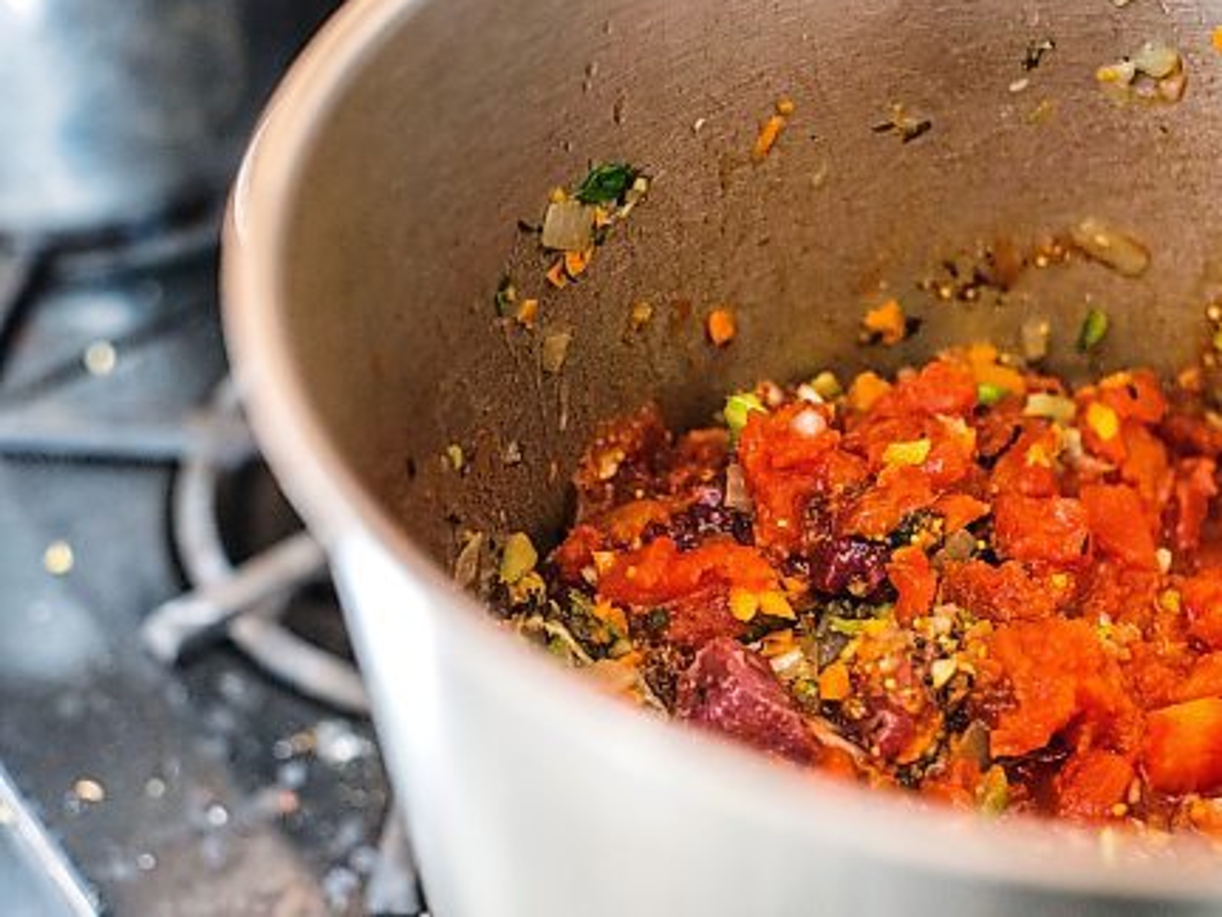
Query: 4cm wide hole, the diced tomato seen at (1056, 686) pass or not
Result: Yep.
